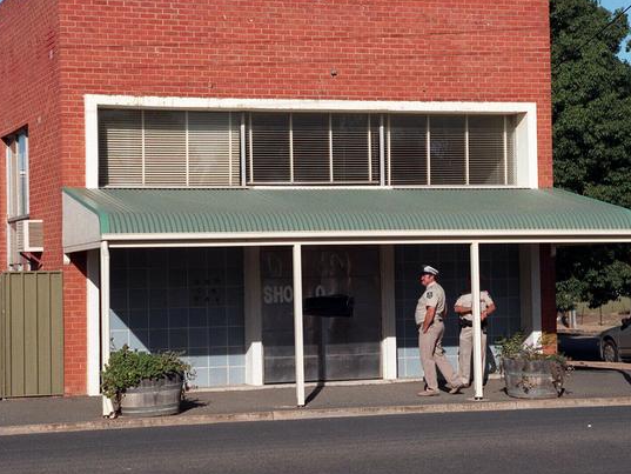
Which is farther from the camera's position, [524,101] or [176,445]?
[524,101]

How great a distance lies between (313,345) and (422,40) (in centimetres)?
515

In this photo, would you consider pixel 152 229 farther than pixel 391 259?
No

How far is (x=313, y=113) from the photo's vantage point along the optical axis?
2010 cm

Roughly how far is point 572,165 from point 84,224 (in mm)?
15829

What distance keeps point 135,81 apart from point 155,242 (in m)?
3.32

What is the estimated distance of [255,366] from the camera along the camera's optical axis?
19.5 metres

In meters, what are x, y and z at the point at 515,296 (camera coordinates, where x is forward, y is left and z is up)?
(20.94, -3.26, -0.98)

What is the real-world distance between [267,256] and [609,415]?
20.3ft

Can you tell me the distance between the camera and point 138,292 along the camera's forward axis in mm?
19089

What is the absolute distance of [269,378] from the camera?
19713 millimetres

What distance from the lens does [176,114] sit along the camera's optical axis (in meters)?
19.5

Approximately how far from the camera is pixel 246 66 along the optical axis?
19577 mm

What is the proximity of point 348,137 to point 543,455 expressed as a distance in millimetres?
9019

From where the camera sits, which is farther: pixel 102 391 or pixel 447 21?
pixel 447 21

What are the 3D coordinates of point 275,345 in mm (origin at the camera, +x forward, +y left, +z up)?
(19722, 616, -1667)

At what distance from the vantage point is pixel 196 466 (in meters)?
11.9

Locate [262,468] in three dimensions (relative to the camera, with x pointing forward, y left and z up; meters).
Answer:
(11.65, 0.48, -2.11)

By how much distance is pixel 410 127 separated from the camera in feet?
67.7

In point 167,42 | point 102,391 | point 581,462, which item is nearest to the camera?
point 581,462

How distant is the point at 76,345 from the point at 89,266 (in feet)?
3.86

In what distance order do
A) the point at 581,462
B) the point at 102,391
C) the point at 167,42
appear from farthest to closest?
the point at 167,42, the point at 102,391, the point at 581,462

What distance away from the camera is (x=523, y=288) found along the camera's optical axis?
2087 centimetres
